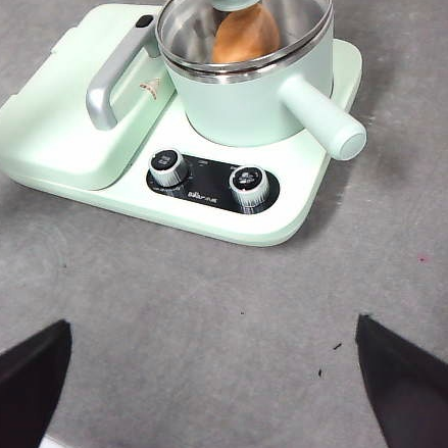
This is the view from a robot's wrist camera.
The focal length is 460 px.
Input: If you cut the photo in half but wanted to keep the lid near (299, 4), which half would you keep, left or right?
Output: Right.
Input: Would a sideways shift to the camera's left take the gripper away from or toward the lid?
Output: Away from.
